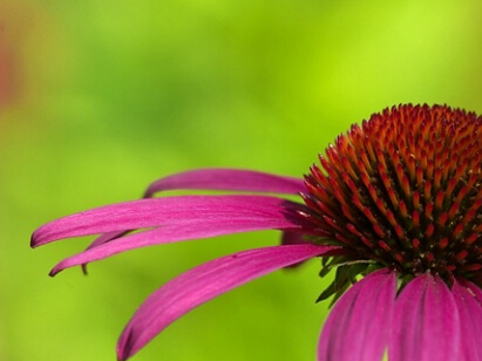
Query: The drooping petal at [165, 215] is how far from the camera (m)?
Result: Its depth is about 0.187 meters.
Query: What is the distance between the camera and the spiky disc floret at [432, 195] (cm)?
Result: Somewhere near 19.5 centimeters.
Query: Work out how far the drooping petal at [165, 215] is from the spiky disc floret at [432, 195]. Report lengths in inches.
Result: approx 1.4 inches
